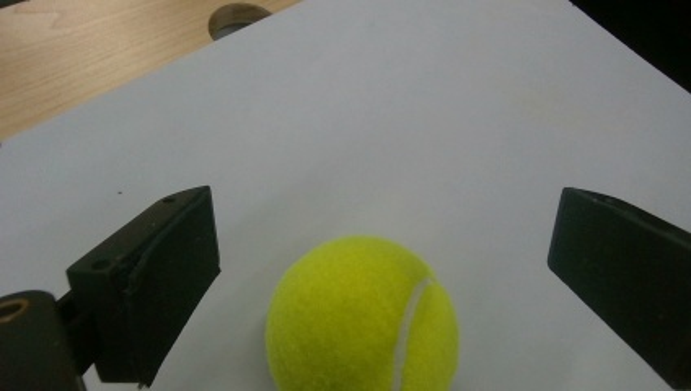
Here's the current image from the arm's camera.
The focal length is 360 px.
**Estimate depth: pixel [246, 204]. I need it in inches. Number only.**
6.7

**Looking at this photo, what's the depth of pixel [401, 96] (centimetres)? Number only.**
21.9

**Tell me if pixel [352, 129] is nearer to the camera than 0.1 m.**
No.

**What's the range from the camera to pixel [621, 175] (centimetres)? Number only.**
23.2

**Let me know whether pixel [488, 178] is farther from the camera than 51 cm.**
No.

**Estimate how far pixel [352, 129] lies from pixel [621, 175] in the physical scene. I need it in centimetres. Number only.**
18.3

